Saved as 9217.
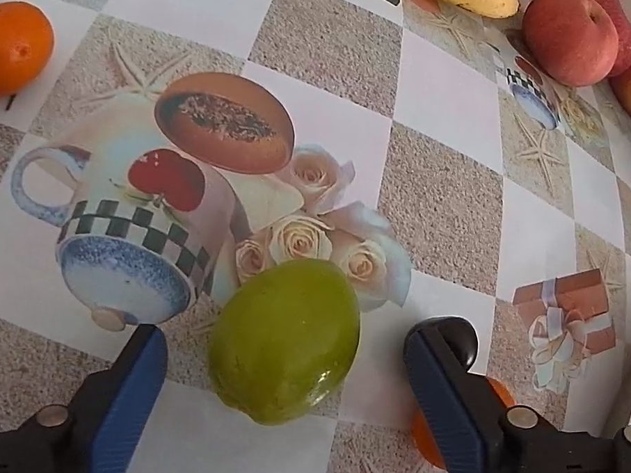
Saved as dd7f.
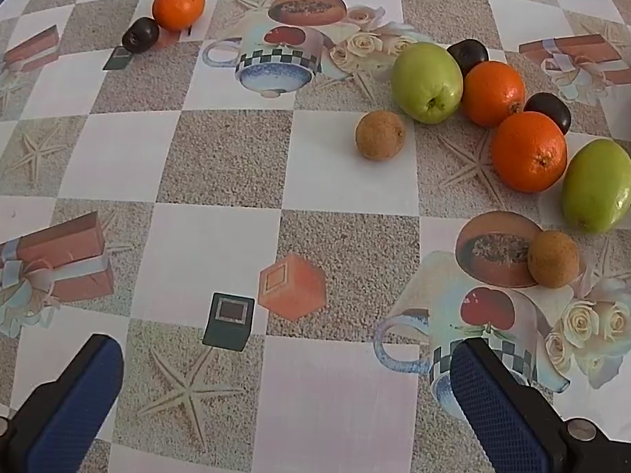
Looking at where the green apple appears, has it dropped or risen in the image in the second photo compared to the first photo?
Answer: risen
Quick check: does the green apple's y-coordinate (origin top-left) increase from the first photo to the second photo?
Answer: no
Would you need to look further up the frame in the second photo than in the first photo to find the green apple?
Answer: yes
